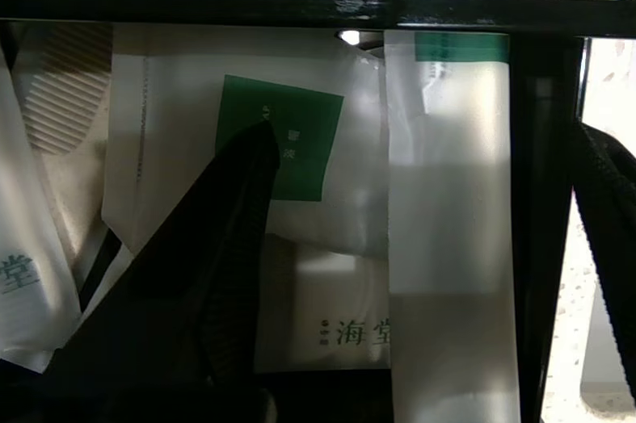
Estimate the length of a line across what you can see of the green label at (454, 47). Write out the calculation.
Physical size ~ 2.0 cm
Endpoints: (415, 47), (507, 47)
Size in the image = 507 - 415 = 92 px
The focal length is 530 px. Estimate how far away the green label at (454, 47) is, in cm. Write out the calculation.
Distance from the camera = focal length * physical size / size in the image = 530 * 2.0 / 92 = 11.5 cm
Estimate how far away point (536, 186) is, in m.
0.124
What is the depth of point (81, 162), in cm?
13.9
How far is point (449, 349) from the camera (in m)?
0.123
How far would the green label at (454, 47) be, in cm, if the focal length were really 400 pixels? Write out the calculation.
Distance from the camera = focal length * physical size / size in the image = 400 * 2.0 / 92 = 8.7 cm
